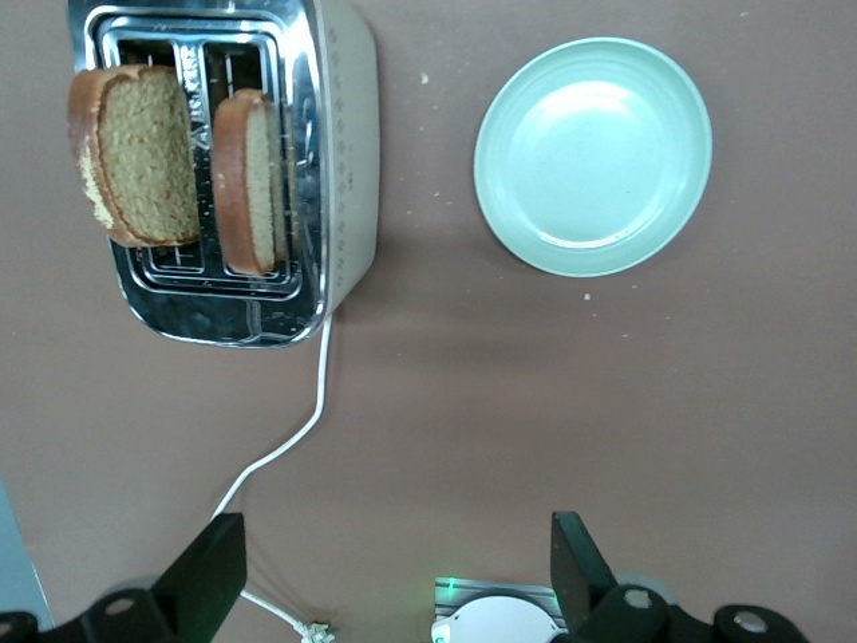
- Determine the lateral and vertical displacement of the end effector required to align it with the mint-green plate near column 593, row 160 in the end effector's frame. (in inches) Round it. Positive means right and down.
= [6, -7]
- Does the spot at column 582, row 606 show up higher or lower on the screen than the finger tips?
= lower
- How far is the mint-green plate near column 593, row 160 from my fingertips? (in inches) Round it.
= 16
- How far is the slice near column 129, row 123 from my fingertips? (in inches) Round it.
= 11
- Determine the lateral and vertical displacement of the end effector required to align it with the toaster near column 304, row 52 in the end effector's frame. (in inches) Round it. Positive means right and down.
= [-2, -8]
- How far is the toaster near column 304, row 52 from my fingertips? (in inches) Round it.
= 10
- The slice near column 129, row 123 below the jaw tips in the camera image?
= no
